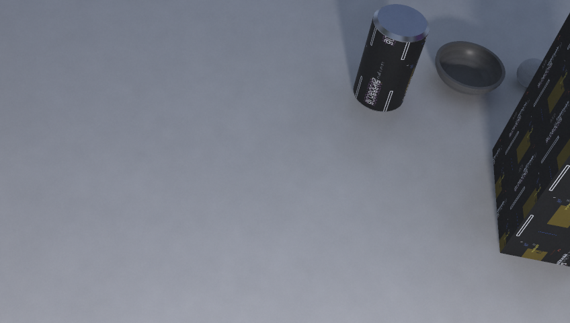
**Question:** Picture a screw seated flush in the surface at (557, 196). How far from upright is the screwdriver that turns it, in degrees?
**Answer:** 90°.

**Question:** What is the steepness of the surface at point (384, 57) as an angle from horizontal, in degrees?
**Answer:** 90°.

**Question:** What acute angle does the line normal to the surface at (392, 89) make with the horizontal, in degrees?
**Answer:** 0°.

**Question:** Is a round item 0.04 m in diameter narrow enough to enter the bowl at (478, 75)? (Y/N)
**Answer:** Y.

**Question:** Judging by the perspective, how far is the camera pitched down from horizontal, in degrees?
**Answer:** 50°.

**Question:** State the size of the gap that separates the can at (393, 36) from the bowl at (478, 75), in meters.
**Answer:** 0.05 m.

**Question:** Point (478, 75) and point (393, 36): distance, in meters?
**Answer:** 0.21 m.

